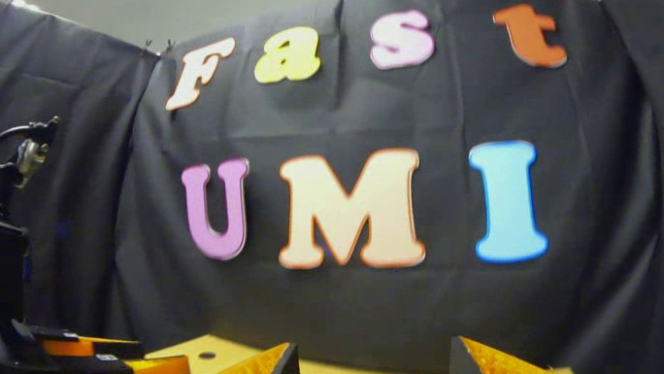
Let me know the depth of point [382, 285]. Tell me briefly.
In camera coordinates, point [382, 285] has a depth of 0.70 m.
Let me know the depth of point [213, 266]. Tell me briefly.
In camera coordinates, point [213, 266] has a depth of 0.87 m.
Let me know the depth of point [272, 126]. Tell me briefly.
In camera coordinates, point [272, 126] has a depth of 0.88 m.
Let me know the depth of point [581, 373]. Tell me briefly.
In camera coordinates, point [581, 373] has a depth of 0.47 m.
Let me know the depth of point [208, 36]. Tell me briefly.
In camera coordinates, point [208, 36] has a depth of 1.15 m.
Let me know the depth of point [350, 316]. Tell me briefly.
In camera coordinates, point [350, 316] has a depth of 0.72 m.
distance point [272, 126] and point [581, 373]
Tell me briefly.
The distance from point [272, 126] to point [581, 373] is 1.19 m.
Depth of point [579, 130] from the viewer? Tell me briefly.
The range from the camera to point [579, 130] is 0.58 m.
